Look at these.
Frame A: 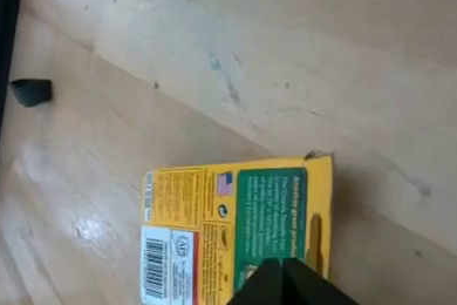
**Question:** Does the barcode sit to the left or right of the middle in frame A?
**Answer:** Left.

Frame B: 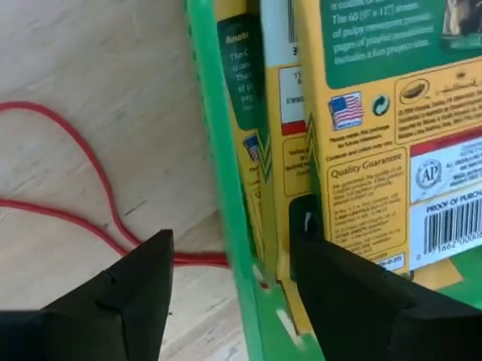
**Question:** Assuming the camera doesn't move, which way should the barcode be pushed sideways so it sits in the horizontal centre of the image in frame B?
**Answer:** Left.

